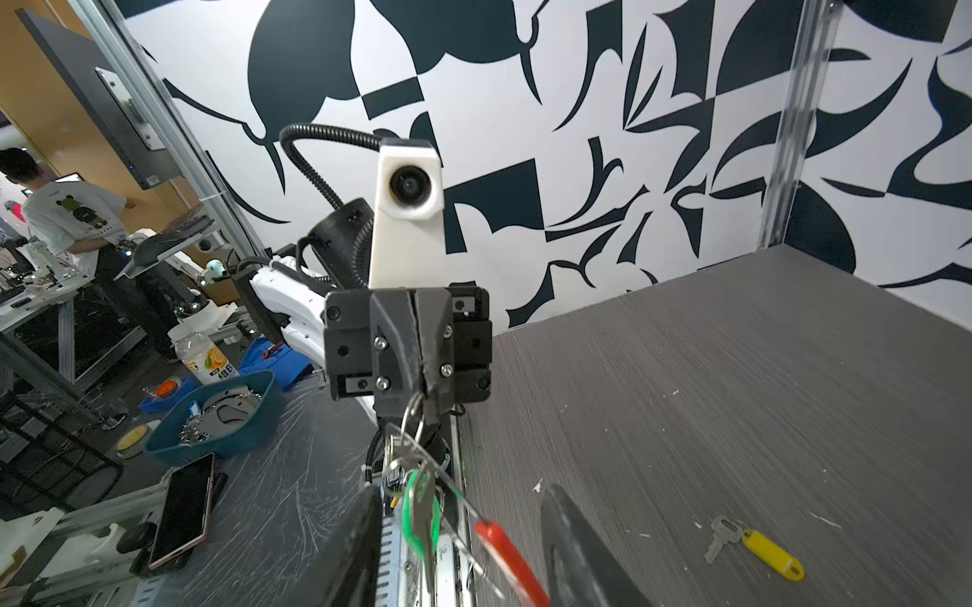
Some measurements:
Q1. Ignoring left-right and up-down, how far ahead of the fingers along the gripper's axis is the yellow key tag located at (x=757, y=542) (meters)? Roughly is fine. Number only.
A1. 0.14

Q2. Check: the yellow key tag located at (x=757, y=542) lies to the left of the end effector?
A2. no

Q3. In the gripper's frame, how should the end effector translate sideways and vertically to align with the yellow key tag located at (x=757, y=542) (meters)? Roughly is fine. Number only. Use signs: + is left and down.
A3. [-0.30, 0.27]

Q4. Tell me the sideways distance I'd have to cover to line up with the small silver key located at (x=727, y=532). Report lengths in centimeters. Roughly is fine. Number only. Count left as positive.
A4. -29

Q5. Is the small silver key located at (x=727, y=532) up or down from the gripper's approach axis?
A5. down

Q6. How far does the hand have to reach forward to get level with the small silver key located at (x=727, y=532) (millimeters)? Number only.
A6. 158

